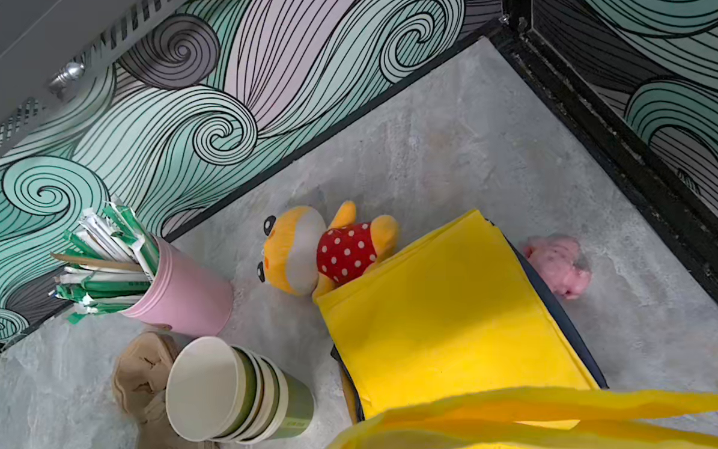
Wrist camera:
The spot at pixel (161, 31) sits 20.7 inches from the camera.
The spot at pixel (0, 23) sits 16.2 inches from the camera.
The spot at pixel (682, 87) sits 18.6 inches from the camera.
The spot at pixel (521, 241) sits 20.0 inches from the camera.
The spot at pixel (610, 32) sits 21.1 inches from the camera.
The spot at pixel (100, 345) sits 26.8 inches from the camera.
